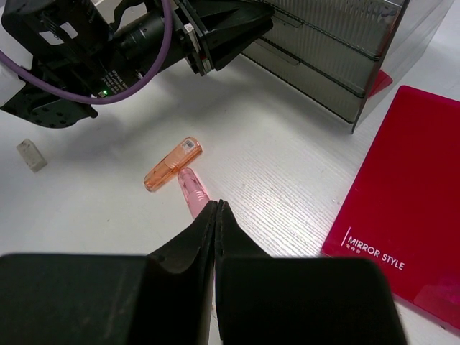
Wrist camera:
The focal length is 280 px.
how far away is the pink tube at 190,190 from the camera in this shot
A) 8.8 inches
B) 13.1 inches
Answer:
B
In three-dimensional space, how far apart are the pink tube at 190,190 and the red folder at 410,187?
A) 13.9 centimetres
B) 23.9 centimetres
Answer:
B
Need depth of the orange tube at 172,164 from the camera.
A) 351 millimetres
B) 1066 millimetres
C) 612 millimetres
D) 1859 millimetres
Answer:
A
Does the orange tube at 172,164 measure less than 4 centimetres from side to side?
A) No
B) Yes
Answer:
B
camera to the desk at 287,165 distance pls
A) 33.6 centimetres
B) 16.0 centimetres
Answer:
A
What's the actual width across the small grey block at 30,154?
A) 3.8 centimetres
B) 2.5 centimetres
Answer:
B
